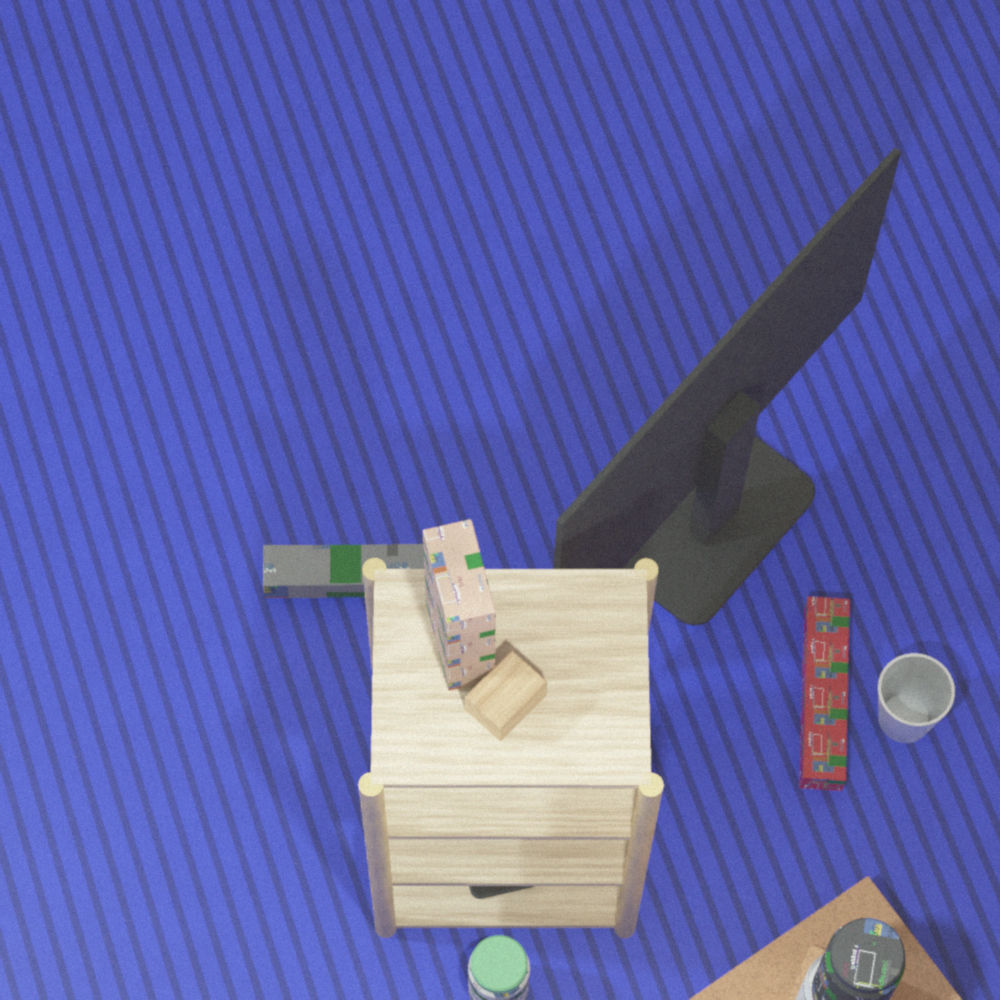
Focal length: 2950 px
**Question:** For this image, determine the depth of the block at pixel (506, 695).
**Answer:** 2.56m

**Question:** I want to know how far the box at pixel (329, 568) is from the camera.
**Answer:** 3.12m

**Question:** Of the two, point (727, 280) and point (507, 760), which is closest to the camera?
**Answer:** point (507, 760)

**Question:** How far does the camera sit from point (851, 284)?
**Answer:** 3.06m

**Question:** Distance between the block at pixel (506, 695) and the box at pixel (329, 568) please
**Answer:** 0.60m

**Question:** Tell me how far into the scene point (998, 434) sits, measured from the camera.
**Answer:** 3.23m

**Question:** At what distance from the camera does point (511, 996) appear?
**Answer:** 2.89m

